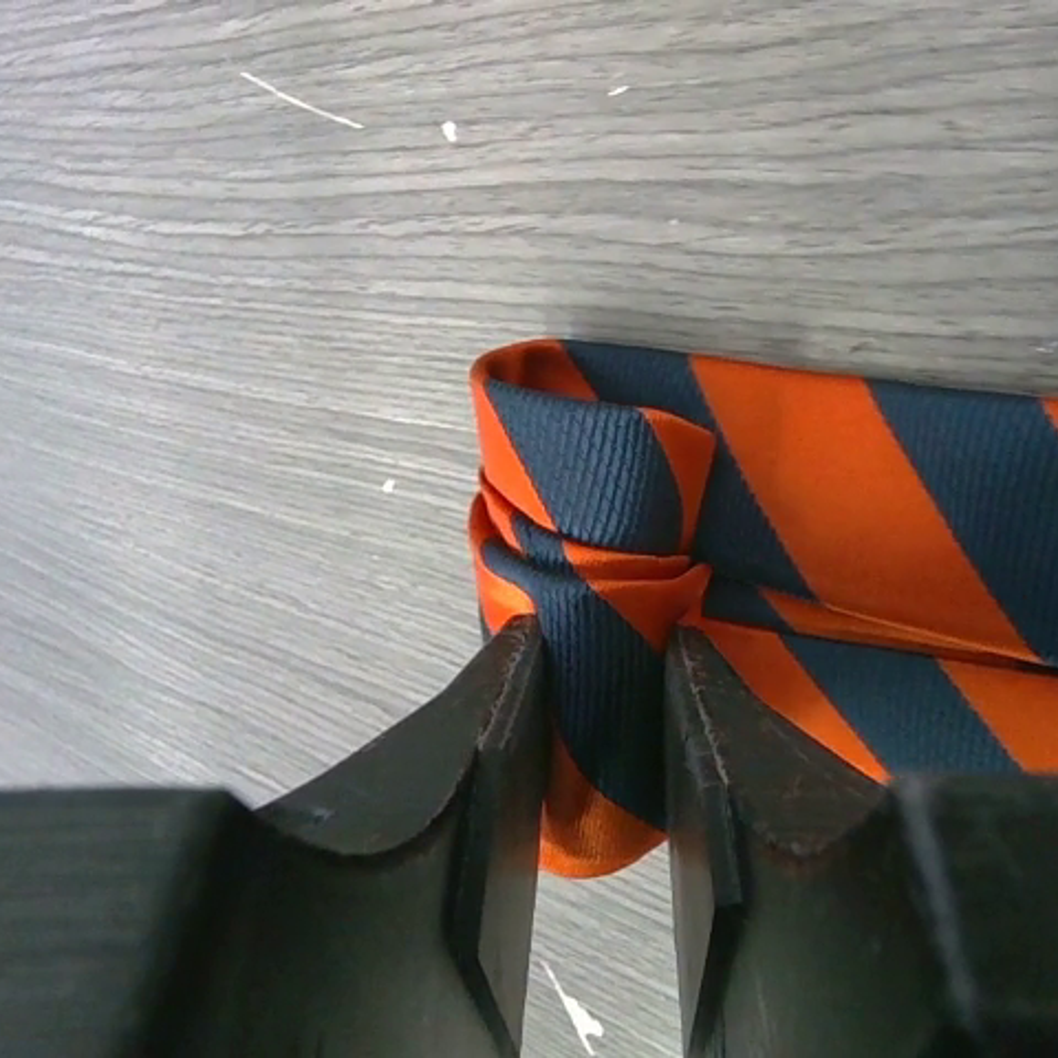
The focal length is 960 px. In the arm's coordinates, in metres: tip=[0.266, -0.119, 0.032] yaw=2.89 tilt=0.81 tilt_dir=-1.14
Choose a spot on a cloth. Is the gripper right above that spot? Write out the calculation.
Cloth: pixel (1010, 583)
Where the gripper would land: (675, 606)
Error right in the picture ~ 0.057 m
Error up in the picture ~ 0.019 m
Picture right, in the arm's axes = (cos(yaw), sin(yaw)) = (cos(2.89), sin(2.89)) = (-0.969, 0.249)
Picture up, in the arm's axes = (-sin(yaw), cos(yaw)) = (-0.249, -0.969)
Move = error right * picture right + error up * picture up = 0.057 * (-0.969, 0.249) + 0.019 * (-0.249, -0.969) = (-0.060, -0.004) m
New position = tip + move = (0.266, -0.119) + (-0.060, -0.004) = (0.206, -0.123) m
Distance to move = sqrt((-0.060)**2 + (-0.004)**2) = 0.060 m
Lined up (within 0.02 m)? 0.060 >= 0.02, so no
